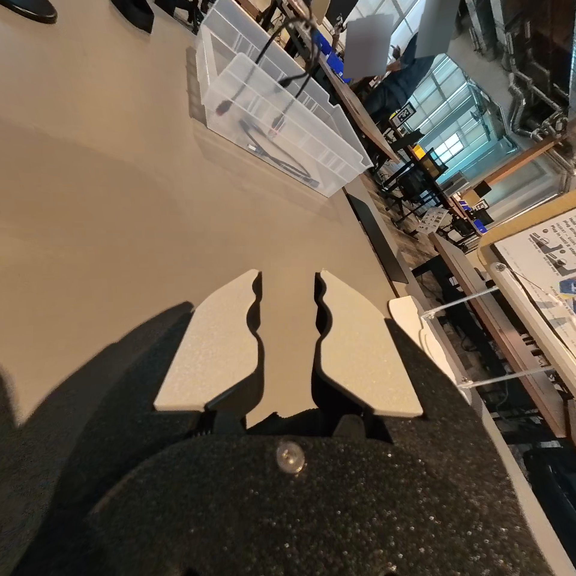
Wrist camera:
Q: How far from the camera would you say the beige tabletop at (109, 202) is? Give it in metres.
A: Approx. 0.196 meters.
Q: Point (555, 67) is how far from the beige tabletop at (109, 202)? Give it in metres.
A: Approx. 7.393 meters.
Q: Is the gap between the camera and point (219, 256) smaller than 0.52 meters?
A: Yes.
